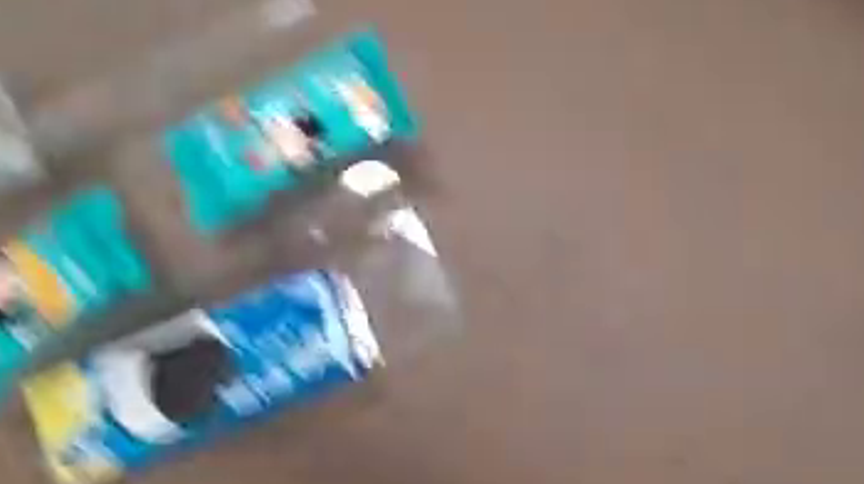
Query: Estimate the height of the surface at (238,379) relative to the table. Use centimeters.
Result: 8.5cm
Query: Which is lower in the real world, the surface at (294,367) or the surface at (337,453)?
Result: the surface at (337,453)
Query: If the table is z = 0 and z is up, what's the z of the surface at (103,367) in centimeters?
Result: 8.6cm
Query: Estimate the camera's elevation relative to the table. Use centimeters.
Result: 59.5cm
